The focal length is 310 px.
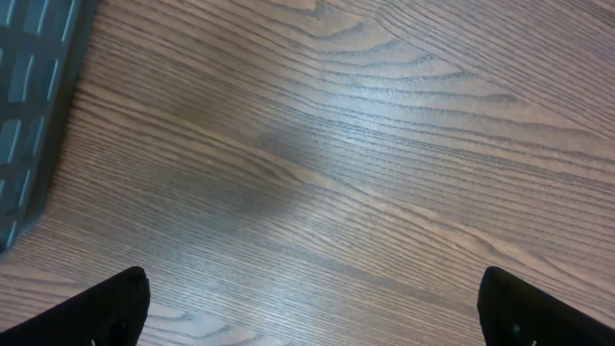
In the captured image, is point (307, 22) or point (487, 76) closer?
point (307, 22)

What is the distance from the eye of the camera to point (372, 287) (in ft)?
0.953

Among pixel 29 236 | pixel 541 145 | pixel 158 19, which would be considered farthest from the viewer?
pixel 541 145

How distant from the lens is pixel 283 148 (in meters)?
0.258

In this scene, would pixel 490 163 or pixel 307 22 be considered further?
pixel 490 163

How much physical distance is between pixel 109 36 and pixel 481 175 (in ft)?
1.065

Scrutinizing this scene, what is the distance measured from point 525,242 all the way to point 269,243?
0.796 feet

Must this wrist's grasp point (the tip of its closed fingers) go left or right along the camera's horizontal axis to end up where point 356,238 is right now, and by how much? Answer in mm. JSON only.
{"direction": "right", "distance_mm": 43}

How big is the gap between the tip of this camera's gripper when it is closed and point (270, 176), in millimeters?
172

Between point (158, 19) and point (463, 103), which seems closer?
point (158, 19)

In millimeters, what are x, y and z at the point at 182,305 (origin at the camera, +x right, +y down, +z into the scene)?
(-114, 117, 277)

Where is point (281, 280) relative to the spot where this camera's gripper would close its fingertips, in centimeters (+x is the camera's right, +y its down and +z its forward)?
(-2.5, 6.2, 18.5)

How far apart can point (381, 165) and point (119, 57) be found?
224 mm

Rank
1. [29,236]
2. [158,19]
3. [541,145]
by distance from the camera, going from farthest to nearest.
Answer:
[541,145]
[29,236]
[158,19]

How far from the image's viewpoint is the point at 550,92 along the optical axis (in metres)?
0.269

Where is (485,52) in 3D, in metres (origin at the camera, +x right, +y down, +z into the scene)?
(0.147, -0.101, 0.257)

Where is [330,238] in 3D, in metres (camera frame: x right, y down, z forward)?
(0.018, 0.057, 0.277)

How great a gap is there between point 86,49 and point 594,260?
48.9cm

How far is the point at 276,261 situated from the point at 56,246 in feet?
0.600

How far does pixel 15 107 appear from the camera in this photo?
16.4 centimetres

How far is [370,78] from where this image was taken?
253 mm

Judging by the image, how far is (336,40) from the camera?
0.804ft

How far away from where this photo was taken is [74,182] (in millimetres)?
247

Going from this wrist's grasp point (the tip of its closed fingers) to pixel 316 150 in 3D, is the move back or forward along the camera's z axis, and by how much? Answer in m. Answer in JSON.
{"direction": "forward", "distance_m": 0.165}

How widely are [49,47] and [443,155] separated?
28.7cm

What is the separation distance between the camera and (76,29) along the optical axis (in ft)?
0.657

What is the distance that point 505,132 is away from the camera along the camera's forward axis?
0.894 feet
